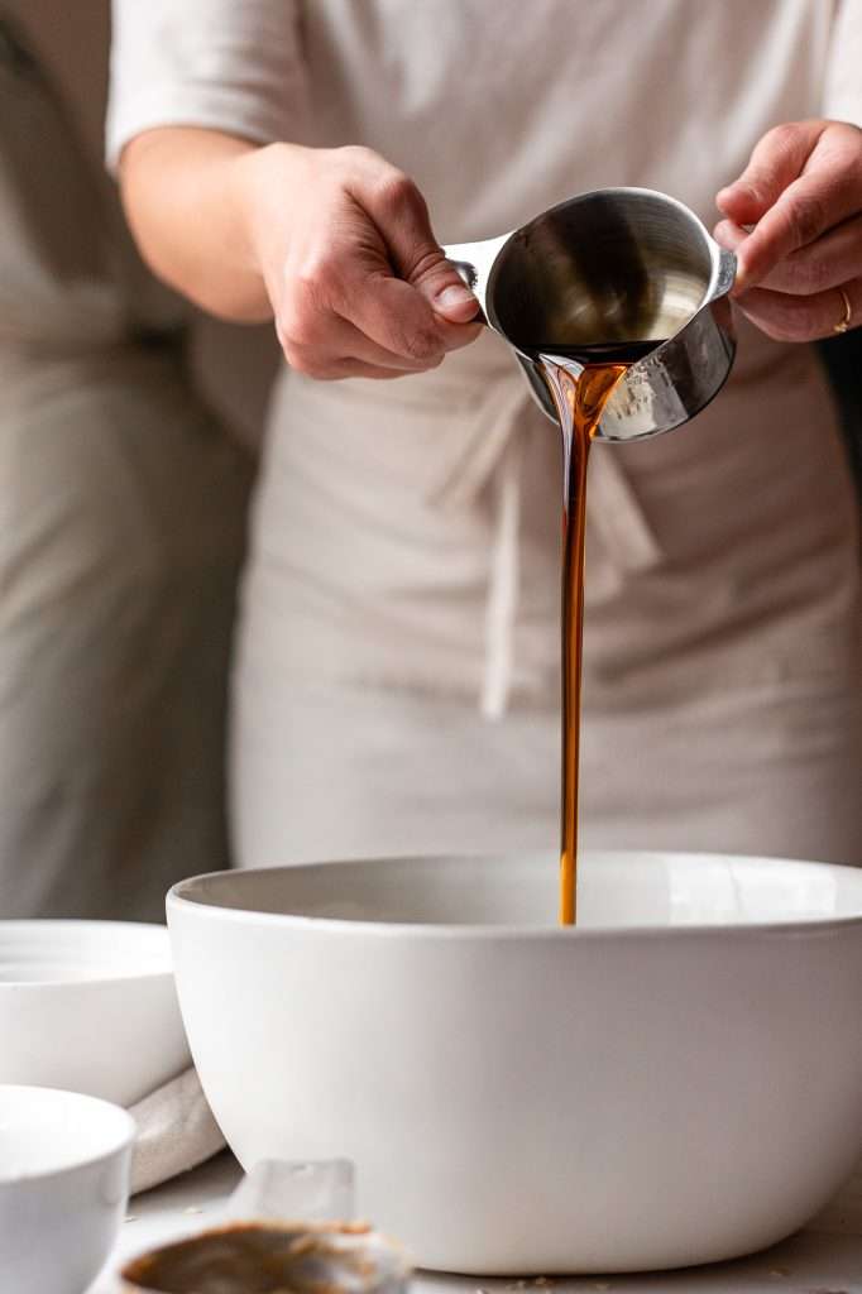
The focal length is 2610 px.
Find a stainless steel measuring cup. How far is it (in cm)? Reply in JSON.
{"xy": [612, 303], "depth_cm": 95.3}
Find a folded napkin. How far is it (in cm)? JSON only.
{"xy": [172, 1131], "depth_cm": 82.7}
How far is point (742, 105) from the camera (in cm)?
123.5
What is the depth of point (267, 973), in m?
0.75
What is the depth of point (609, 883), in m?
0.89
